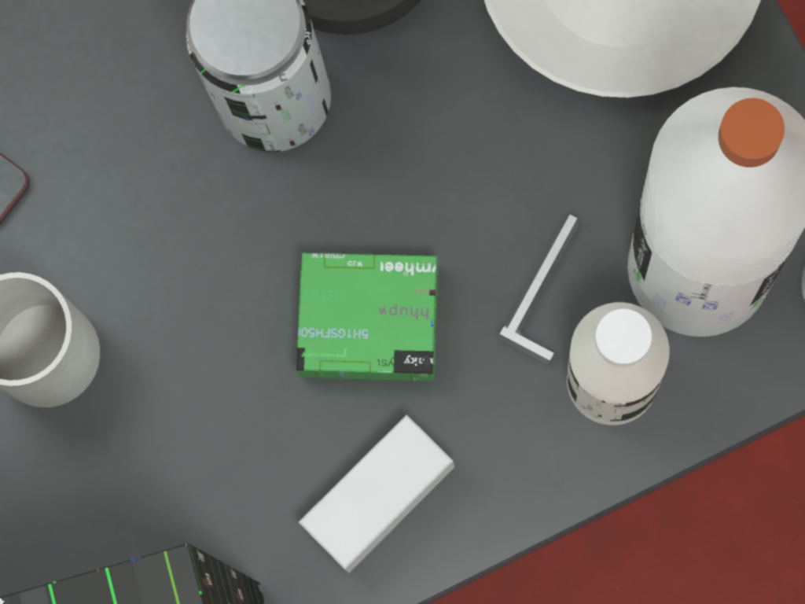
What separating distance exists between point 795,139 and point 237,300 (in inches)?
16.12

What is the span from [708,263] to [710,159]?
8.5cm

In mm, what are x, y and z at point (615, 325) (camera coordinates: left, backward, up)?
(-115, -1169, -13)

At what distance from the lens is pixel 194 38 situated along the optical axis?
1.212m

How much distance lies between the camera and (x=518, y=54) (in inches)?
52.45

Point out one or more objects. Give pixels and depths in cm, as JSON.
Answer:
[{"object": "box", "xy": [367, 316], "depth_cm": 130.1}, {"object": "bottle", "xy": [718, 210], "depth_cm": 106.7}]

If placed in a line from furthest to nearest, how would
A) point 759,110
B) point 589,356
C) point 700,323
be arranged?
point 700,323 > point 589,356 > point 759,110

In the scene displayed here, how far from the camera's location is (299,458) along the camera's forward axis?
1.316 meters

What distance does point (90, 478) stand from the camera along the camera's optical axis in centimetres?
132.0

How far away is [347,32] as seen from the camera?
135.8 cm

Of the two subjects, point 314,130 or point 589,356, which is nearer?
point 589,356

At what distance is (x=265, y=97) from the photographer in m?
1.234

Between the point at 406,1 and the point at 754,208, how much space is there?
1.169 feet

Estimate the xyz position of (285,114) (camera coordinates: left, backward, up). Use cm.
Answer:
(6.9, -127.8, 11.1)

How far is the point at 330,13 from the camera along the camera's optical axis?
1.334m

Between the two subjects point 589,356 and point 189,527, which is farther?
point 189,527

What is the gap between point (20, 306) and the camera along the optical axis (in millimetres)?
1326

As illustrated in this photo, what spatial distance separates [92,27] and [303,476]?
32.0 centimetres
